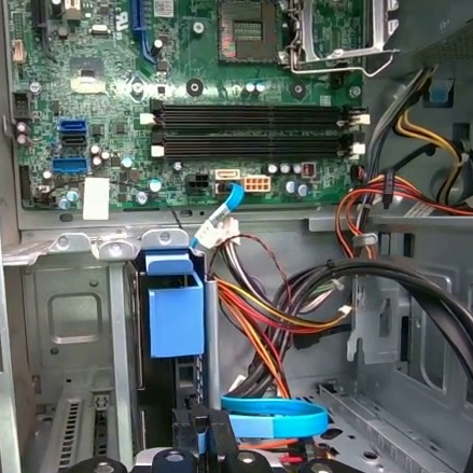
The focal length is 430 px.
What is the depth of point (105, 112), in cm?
28.2
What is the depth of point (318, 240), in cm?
32.9
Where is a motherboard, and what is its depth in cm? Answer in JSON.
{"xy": [168, 99], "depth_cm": 28.8}
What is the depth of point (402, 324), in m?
0.28
